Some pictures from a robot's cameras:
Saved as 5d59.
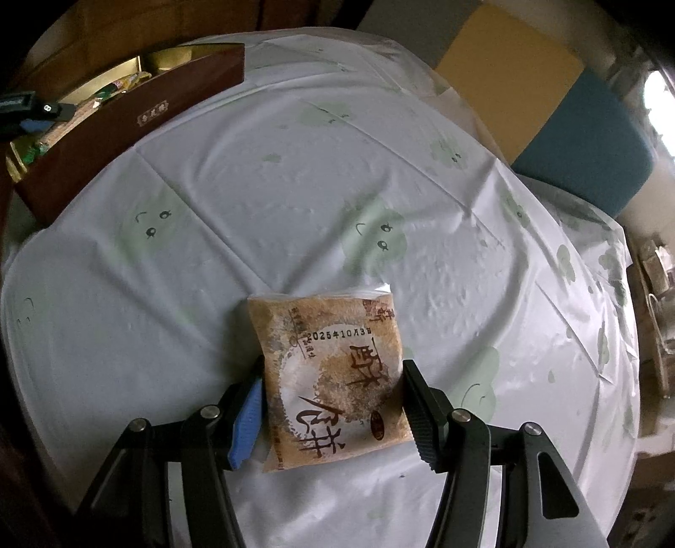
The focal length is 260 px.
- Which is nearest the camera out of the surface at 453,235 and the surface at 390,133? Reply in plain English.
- Of the surface at 453,235 and the surface at 390,133, the shallower in depth is the surface at 453,235.
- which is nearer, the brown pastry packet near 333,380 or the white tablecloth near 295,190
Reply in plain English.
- Of the brown pastry packet near 333,380 and the white tablecloth near 295,190, the shallower in depth is the brown pastry packet.
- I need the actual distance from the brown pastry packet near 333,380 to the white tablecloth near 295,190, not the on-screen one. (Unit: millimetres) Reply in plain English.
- A straight line from the brown pastry packet near 333,380 to the white tablecloth near 295,190 would be 126 millimeters long.
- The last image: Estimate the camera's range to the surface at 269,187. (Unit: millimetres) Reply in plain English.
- The distance from the camera to the surface at 269,187 is 161 millimeters.
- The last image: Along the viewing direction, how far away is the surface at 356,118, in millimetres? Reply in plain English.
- The camera sees the surface at 356,118 at a depth of 220 millimeters.
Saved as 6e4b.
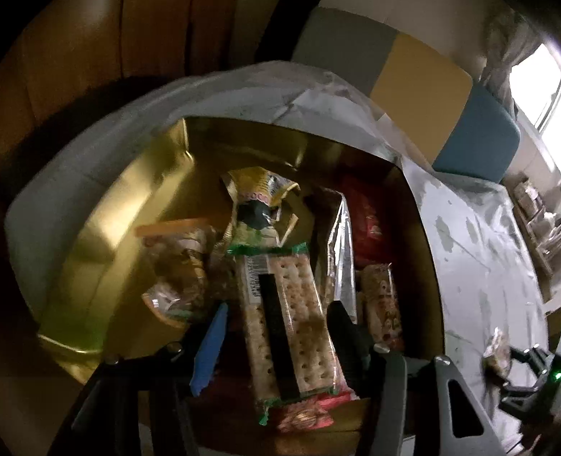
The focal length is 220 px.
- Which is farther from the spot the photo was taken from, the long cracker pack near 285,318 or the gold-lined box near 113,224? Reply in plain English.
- When the long cracker pack near 285,318 and the gold-lined box near 113,224 are compared by camera distance, the farther is the gold-lined box.
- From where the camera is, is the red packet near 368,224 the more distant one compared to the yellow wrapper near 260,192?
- yep
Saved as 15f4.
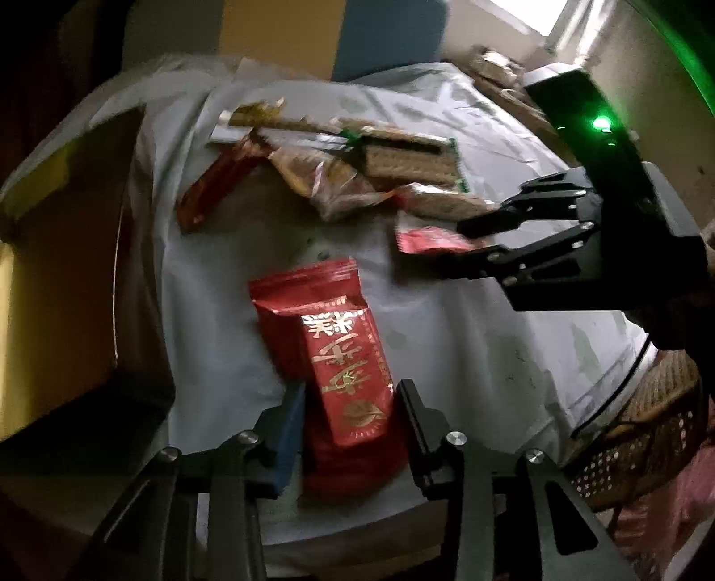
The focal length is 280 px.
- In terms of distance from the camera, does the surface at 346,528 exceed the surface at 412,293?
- nope
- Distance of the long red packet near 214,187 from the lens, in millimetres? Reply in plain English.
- The distance from the camera to the long red packet near 214,187 is 149 millimeters.
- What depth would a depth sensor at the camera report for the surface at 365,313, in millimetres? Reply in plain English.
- Relative to the camera, the surface at 365,313 sits at a depth of 129 millimeters.
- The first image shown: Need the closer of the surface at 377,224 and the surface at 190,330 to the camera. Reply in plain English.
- Measured from the camera, the closer of the surface at 377,224 and the surface at 190,330 is the surface at 190,330.
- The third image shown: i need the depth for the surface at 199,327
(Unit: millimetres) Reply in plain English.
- The distance from the camera to the surface at 199,327 comes out to 124 millimeters.
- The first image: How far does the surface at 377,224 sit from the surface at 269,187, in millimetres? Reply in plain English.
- The distance from the surface at 269,187 to the surface at 377,224 is 78 millimeters.
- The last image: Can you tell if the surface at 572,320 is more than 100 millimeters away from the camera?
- yep
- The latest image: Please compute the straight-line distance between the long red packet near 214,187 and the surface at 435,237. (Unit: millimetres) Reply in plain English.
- The distance separating the long red packet near 214,187 and the surface at 435,237 is roughly 150 millimeters.
